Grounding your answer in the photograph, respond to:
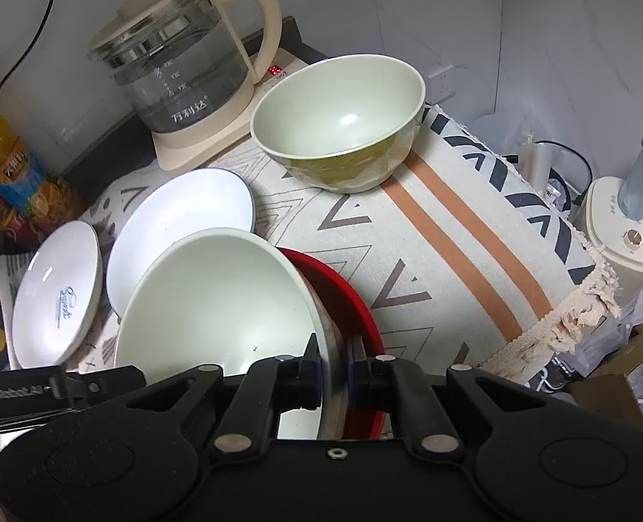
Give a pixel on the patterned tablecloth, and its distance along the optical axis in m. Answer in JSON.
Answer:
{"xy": [447, 247], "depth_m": 0.265}

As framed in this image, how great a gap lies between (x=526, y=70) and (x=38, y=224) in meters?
1.11

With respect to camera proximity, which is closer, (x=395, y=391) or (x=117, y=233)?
(x=395, y=391)

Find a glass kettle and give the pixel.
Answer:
[176, 63]

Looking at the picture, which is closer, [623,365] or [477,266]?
[477,266]

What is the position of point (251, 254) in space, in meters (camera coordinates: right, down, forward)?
(-0.036, -0.003, 0.177)

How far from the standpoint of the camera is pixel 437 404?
7.0cm

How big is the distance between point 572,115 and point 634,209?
0.37 m

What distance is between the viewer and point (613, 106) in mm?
531

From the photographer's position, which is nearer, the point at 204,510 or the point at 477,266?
the point at 204,510

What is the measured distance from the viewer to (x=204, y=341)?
0.657 feet

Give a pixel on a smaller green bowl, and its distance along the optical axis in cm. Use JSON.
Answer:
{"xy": [341, 119], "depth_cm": 33.9}

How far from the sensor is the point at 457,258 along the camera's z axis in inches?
10.21

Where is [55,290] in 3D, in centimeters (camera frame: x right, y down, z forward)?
(-35.9, 4.1, 37.3)

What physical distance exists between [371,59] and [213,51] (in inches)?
6.50

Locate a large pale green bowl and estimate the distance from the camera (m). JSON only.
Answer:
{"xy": [218, 304], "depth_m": 0.198}

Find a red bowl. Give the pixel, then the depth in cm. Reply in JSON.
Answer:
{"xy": [347, 304], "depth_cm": 18.1}

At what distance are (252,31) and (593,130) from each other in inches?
31.56

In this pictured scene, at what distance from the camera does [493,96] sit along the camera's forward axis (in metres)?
0.88

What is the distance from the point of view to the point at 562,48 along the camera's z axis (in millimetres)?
563

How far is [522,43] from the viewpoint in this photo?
2.169 ft

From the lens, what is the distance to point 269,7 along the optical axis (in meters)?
0.32
